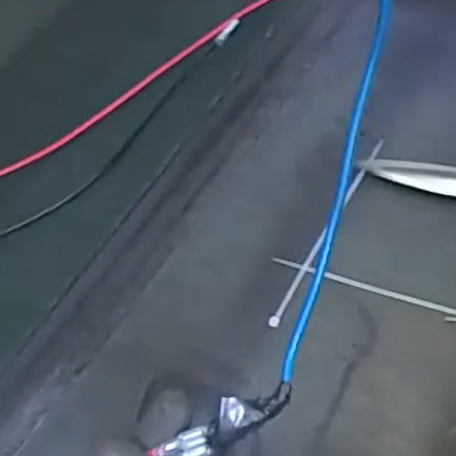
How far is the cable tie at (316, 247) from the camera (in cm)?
45.4
